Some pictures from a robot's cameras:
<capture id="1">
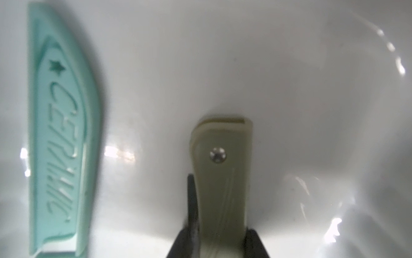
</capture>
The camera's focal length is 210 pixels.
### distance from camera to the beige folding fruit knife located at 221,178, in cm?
7.3 centimetres

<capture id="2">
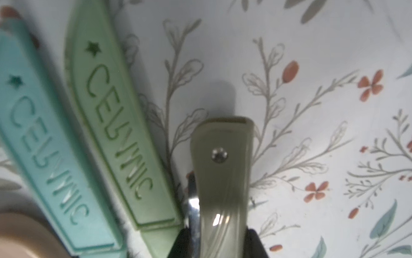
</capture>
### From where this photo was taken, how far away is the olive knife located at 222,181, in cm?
8.0 centimetres

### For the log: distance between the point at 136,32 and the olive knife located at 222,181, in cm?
5.6 centimetres

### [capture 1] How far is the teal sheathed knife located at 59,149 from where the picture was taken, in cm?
7.1 centimetres

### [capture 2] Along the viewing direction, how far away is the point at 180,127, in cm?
8.3 centimetres

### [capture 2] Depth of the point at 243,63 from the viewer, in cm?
7.5 centimetres

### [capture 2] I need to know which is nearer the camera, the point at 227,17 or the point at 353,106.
the point at 227,17

